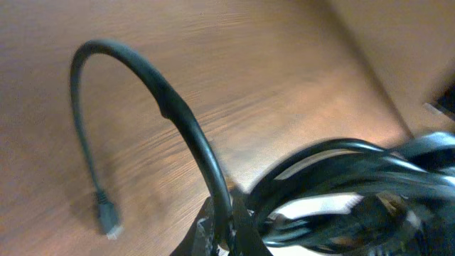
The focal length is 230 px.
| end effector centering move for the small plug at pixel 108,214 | Left 12.3 cm, down 11.2 cm. |
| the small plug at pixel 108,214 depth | 23.7 cm. |
